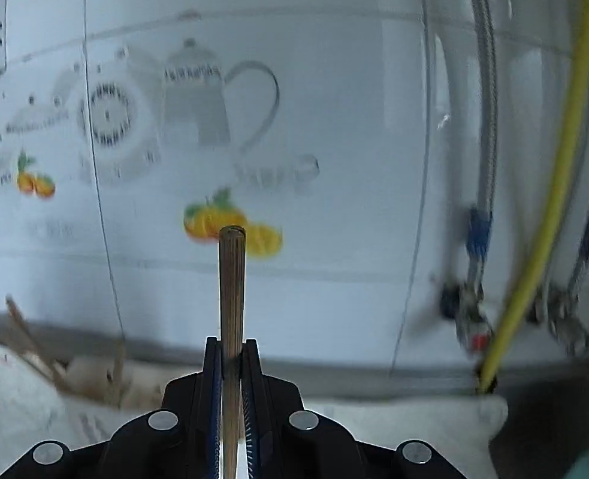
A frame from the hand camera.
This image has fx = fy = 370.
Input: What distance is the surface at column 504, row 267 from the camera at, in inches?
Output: 13.3 inches
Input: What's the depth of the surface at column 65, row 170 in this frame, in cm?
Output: 34.1 centimeters
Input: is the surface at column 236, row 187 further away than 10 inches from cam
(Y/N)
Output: Y
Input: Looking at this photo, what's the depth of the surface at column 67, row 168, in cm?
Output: 34.0 centimeters
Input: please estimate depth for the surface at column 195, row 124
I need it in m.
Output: 0.319 meters
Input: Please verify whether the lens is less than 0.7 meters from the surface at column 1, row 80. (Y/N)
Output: Y
